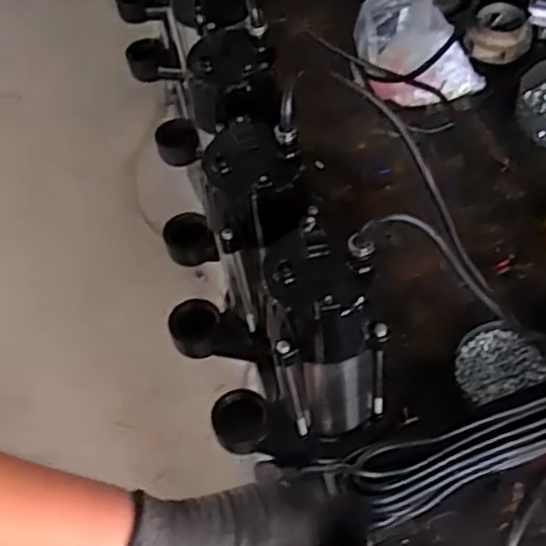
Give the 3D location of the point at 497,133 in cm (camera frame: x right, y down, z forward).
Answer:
(28.5, -17.6, 89.6)

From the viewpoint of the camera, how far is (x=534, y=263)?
0.78 m

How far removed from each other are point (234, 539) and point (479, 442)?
0.929 ft

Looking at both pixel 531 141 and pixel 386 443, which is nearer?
pixel 386 443

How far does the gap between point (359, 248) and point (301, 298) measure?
55 millimetres

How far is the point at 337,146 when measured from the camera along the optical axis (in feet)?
3.03

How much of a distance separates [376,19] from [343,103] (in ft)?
0.37

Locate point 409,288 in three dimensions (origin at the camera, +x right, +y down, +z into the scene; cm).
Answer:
(15.2, 1.7, 77.7)

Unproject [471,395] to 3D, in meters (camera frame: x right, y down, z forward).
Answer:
(0.197, 0.121, 0.681)

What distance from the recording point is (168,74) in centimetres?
99.5

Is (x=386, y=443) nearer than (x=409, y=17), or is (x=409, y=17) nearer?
(x=386, y=443)

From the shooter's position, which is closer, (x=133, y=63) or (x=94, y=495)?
(x=94, y=495)

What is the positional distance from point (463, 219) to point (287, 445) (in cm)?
36.8

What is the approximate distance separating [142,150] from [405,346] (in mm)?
1600

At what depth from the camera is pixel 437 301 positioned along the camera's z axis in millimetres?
767

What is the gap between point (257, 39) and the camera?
0.67m

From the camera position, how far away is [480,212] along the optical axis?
33.06 inches

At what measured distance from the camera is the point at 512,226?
814 mm

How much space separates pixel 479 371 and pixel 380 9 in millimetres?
500

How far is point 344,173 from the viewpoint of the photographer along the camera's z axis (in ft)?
2.92

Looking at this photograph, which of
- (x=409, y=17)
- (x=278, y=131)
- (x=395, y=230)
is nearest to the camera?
(x=278, y=131)

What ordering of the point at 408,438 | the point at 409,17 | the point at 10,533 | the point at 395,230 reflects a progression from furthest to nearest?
the point at 409,17, the point at 395,230, the point at 408,438, the point at 10,533

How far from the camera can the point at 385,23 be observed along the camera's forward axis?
93.1 cm
